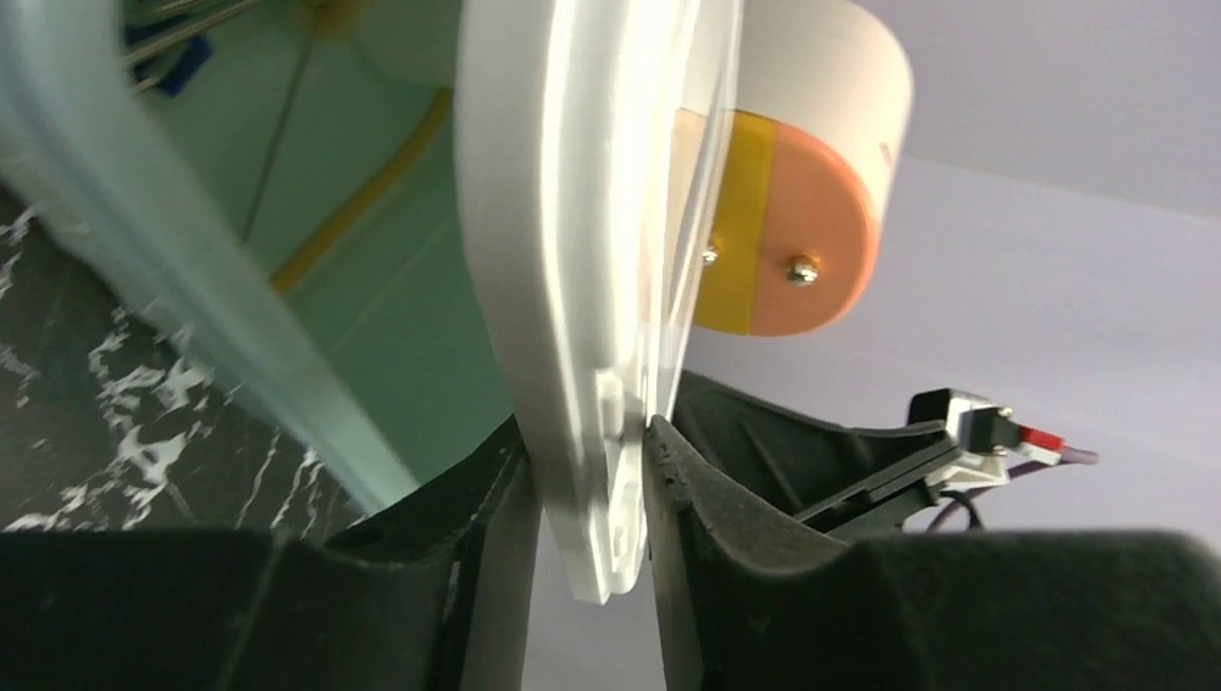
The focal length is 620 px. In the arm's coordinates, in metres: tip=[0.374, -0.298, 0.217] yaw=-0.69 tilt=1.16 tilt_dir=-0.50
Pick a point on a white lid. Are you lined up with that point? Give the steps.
White lid: pixel (595, 85)
Spot straight below the gripper: (69, 250)
Gap right in the image ~ -0.021 m (measured parallel to the ground, though from here the point appears right of the landing spot)
Gap up in the image ~ 0.085 m
Image right, in the arm's axes = (cos(yaw), sin(yaw)) = (cos(-0.69), sin(-0.69)) = (0.771, -0.637)
Image up, in the arm's axes = (-sin(yaw), cos(yaw)) = (0.637, 0.771)
Move = gap right * image right + gap up * image up = -0.021 * (0.771, -0.637) + 0.085 * (0.637, 0.771) = (0.038, 0.079) m
Goal = tip + move = (0.374, -0.298) + (0.038, 0.079) = (0.412, -0.219) m
Length of the move = sqrt(0.038**2 + 0.079**2) = 0.088 m
Lined up (within 0.02 m)? 0.088 >= 0.02, so no
